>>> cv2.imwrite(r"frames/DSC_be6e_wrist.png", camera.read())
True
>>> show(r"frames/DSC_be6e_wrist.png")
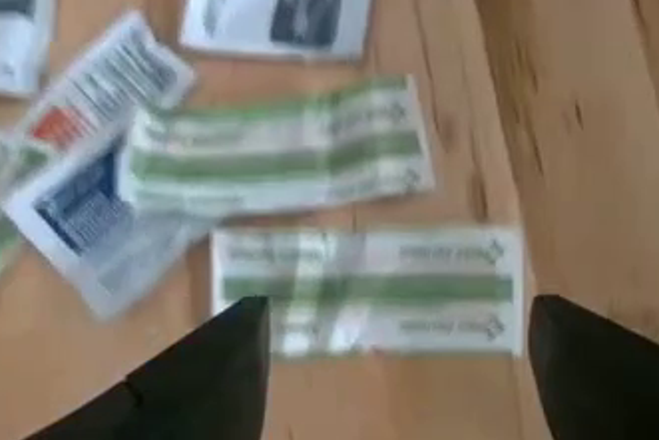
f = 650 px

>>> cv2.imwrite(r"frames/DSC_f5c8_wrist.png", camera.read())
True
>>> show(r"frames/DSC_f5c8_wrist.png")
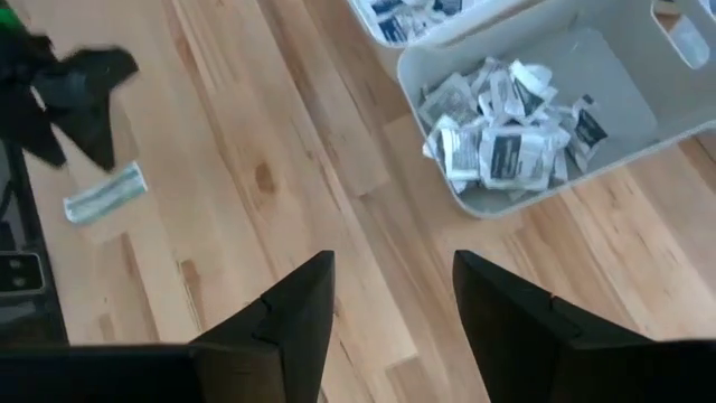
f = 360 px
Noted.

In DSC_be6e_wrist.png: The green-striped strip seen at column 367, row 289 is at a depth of 17.4 cm.
